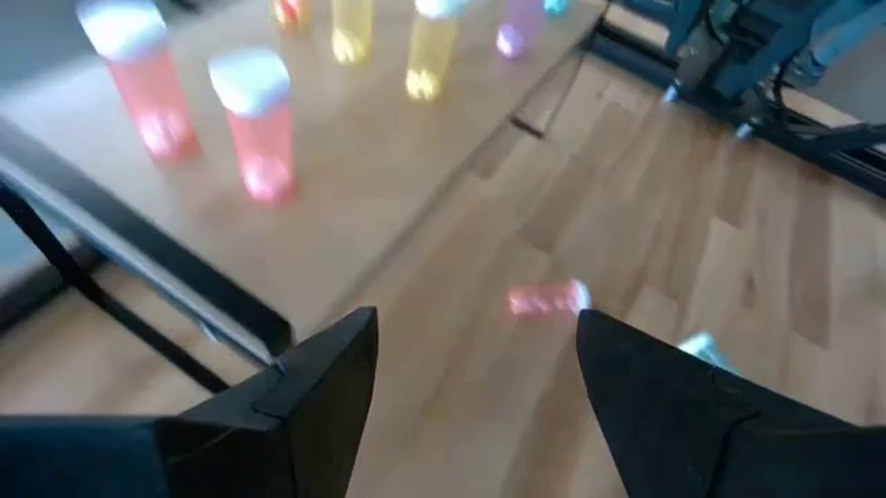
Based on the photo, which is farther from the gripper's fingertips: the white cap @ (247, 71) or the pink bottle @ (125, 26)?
pink bottle
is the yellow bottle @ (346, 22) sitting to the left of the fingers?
Yes.
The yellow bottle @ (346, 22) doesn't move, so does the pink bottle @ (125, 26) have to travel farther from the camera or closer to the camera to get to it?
farther
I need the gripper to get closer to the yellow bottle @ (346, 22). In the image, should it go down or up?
up
